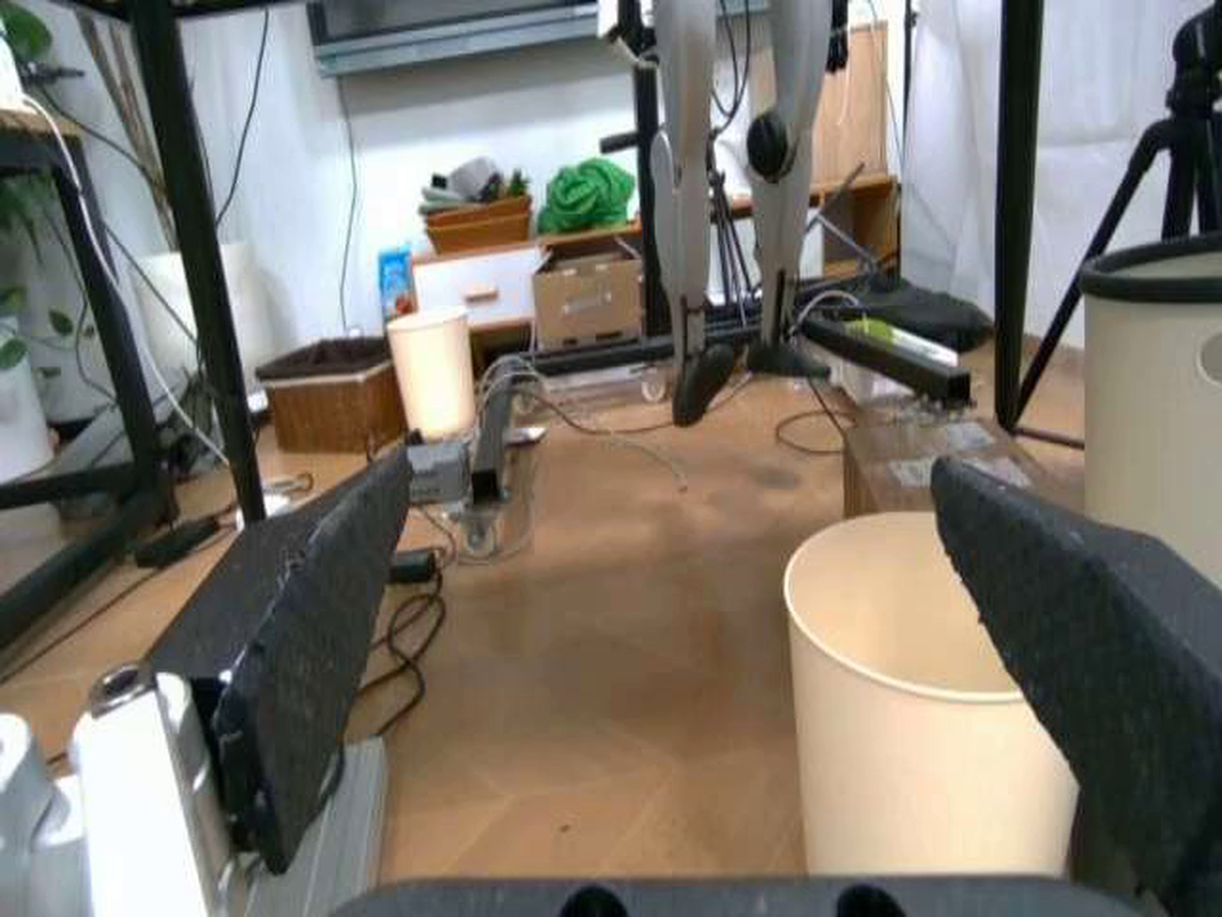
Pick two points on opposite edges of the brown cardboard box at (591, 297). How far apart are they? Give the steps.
Real size ≈ 34.9 cm
Edges: (535, 305), (640, 292)
Size in the image = √((640 − 535)² + (305 − 292)²) = 106 px
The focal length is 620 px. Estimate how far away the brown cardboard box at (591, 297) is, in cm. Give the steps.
Depth = focal length × real size ÷ size in the image = 620 × 34.9 ÷ 106 = 204.1 cm
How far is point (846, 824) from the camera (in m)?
0.467
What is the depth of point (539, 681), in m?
0.905
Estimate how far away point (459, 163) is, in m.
2.434
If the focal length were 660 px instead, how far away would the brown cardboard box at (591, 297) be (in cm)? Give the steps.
Depth = focal length × real size ÷ size in the image = 660 × 34.9 ÷ 106 = 217.3 cm
